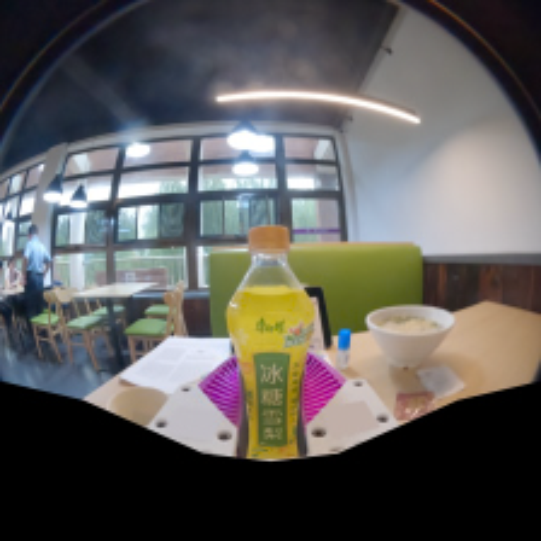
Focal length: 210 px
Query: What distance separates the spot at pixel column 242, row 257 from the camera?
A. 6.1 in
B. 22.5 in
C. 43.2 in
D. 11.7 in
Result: C
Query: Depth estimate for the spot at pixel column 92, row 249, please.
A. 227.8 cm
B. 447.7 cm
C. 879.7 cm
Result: A
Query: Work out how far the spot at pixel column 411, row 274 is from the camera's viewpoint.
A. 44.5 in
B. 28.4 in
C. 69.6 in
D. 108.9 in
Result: A
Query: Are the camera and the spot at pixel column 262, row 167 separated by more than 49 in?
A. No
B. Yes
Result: B
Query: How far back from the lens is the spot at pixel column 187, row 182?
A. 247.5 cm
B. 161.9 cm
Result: A
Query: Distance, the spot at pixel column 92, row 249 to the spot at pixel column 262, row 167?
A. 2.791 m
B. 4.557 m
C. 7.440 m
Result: A
